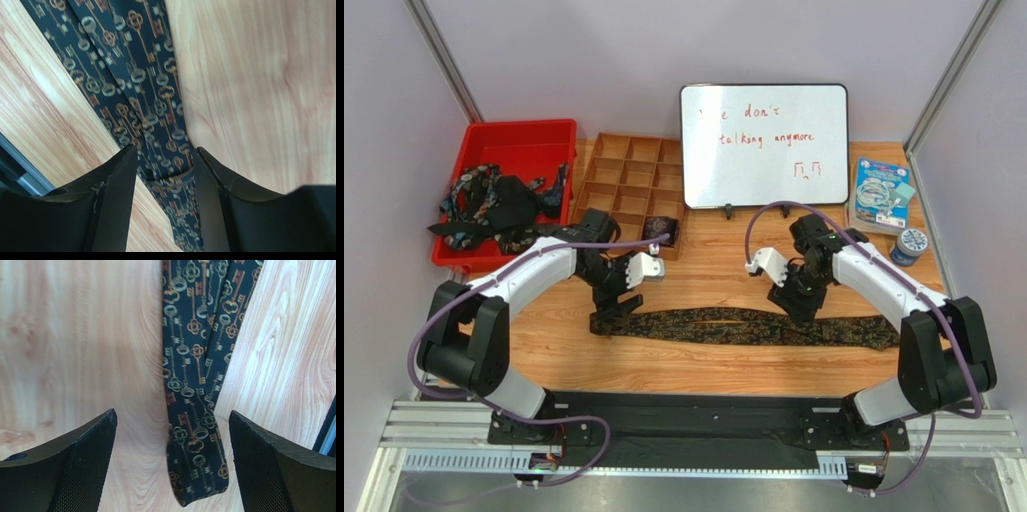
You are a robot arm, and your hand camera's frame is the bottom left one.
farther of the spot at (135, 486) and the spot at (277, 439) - The spot at (135, 486)
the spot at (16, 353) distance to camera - 17.4 centimeters
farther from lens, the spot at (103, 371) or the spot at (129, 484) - The spot at (129, 484)
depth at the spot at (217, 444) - 17.1 centimeters
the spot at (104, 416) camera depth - 12.9 centimeters
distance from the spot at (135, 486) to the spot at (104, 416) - 12.9 centimeters
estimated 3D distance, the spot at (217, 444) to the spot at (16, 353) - 16.8 centimeters
